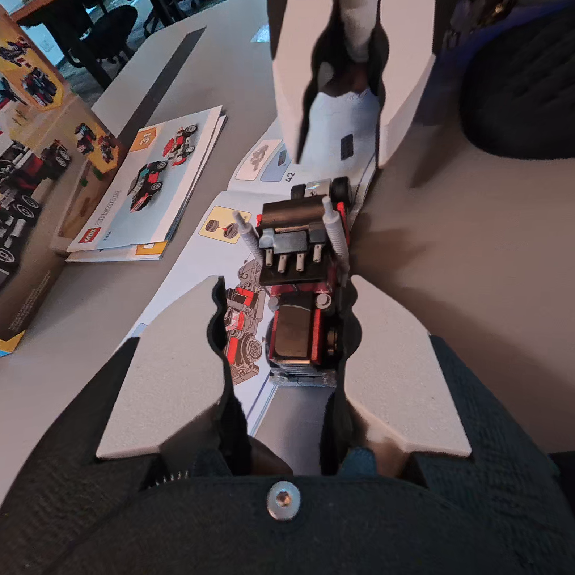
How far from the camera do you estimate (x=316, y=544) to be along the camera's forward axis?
43 mm

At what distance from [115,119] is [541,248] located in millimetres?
555

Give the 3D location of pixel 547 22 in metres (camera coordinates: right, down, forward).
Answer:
(0.174, -0.177, 0.204)

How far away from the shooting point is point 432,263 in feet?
0.54

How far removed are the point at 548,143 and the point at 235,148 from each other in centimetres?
24.5

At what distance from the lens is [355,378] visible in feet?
0.25

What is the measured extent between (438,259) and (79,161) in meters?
0.36

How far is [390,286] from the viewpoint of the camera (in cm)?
16.6

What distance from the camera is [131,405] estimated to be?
2.70 inches

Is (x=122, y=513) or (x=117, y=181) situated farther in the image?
(x=117, y=181)

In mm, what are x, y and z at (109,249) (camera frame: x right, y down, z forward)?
(-169, -35, 279)

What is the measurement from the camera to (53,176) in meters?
0.29

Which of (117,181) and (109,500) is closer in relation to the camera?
(109,500)

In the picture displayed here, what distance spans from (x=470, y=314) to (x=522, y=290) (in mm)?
27

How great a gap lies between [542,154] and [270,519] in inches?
8.97

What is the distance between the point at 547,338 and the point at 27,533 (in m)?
0.18

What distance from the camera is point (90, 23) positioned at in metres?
2.26

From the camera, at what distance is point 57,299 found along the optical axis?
26.8cm

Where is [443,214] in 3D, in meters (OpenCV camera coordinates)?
(0.094, -0.043, 0.179)

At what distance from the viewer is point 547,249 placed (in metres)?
0.15
